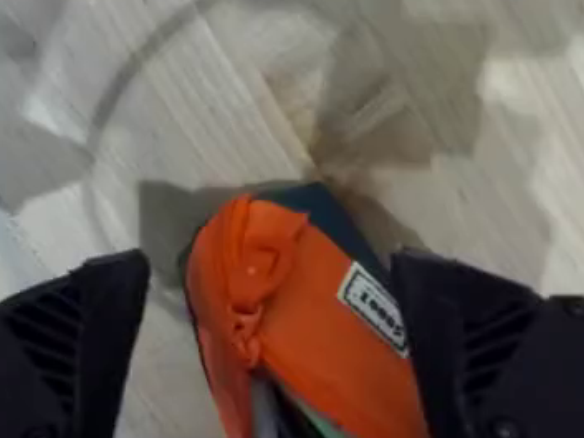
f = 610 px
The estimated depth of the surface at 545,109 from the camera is 24.4 cm.
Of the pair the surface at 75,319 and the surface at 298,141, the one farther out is the surface at 298,141.
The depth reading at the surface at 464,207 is 26.0 cm.
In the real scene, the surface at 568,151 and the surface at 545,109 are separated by 2.0 cm, point to point.
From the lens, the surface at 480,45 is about 23.9 cm away.
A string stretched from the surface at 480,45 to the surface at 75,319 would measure 18.1 cm.
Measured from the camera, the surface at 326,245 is 23.4 cm away.
